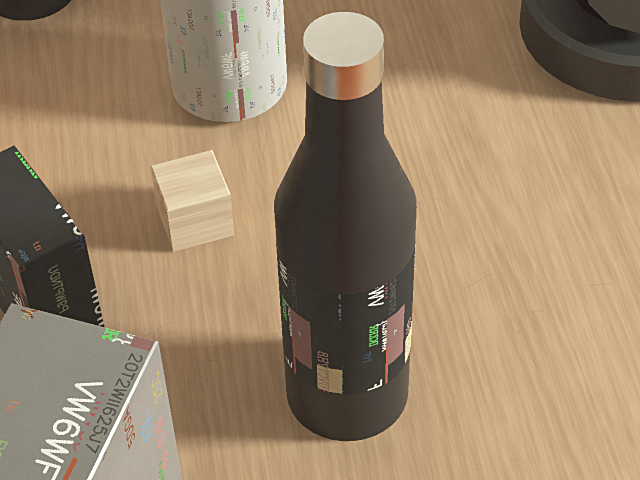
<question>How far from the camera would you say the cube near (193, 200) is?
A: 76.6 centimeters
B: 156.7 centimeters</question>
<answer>A</answer>
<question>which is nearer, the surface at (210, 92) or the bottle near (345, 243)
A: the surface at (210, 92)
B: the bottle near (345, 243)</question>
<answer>B</answer>
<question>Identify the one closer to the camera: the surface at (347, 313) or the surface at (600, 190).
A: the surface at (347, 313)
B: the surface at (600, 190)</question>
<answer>A</answer>
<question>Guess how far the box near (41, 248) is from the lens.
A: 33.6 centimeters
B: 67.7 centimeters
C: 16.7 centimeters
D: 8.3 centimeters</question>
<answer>B</answer>
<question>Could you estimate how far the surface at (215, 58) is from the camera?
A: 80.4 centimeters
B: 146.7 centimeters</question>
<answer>A</answer>
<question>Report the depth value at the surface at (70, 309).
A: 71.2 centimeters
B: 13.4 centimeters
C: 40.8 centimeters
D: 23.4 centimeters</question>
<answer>A</answer>
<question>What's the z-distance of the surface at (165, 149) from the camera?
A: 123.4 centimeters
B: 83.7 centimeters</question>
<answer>B</answer>
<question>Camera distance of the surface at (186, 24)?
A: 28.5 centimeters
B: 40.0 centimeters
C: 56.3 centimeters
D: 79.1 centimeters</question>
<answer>D</answer>
